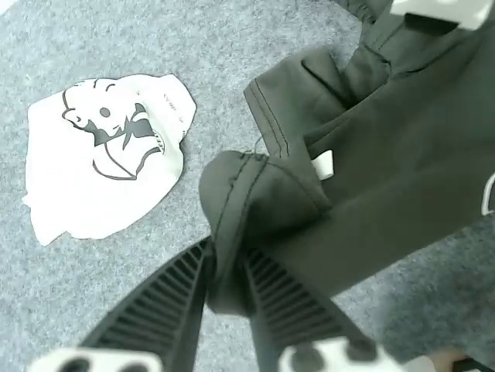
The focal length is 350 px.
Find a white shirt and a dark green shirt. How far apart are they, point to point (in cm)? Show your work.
White shirt: pixel (101, 171), depth ≈ 32.3 cm
Dark green shirt: pixel (387, 155), depth ≈ 22.9 cm
Gap in the image plane ≈ 22.6 cm
Depth gap = 32.3 - 22.9 = 9.4 cm
Straight-line distance = √(gap in the image plane² + depth gap²) = √(22.6² + 9.4²) = 24.5 cm
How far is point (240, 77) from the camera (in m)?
0.31
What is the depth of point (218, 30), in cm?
32.0
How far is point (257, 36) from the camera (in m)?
0.30
